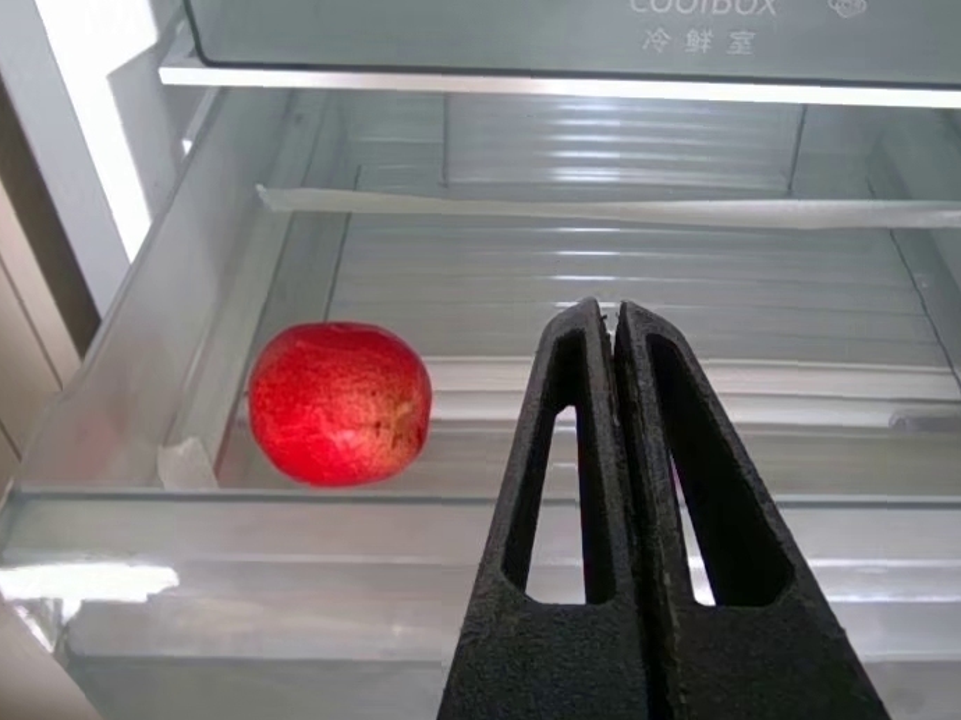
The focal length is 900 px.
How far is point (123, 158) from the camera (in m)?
0.47
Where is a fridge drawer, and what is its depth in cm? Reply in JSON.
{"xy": [383, 581], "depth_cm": 30.3}
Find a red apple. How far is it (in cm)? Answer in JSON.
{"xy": [340, 403], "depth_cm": 42.9}
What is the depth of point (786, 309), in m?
0.55
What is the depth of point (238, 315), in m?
0.49
